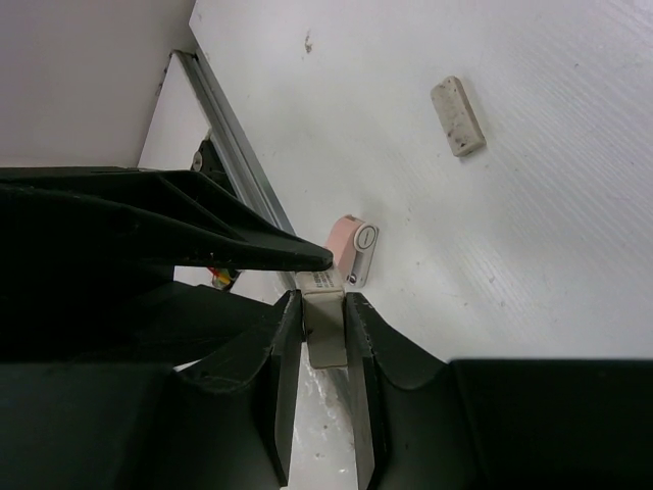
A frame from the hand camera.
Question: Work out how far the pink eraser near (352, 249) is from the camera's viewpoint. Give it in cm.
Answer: 33cm.

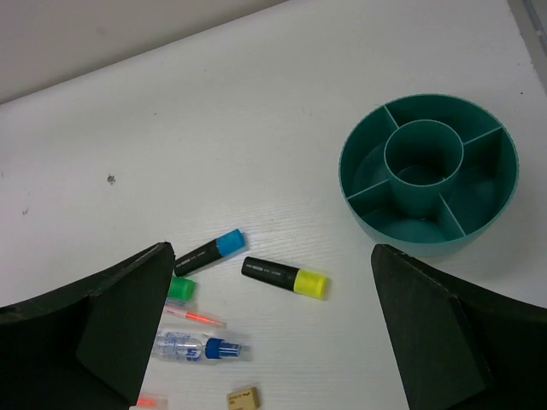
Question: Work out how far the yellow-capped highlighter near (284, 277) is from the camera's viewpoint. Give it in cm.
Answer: 39cm.

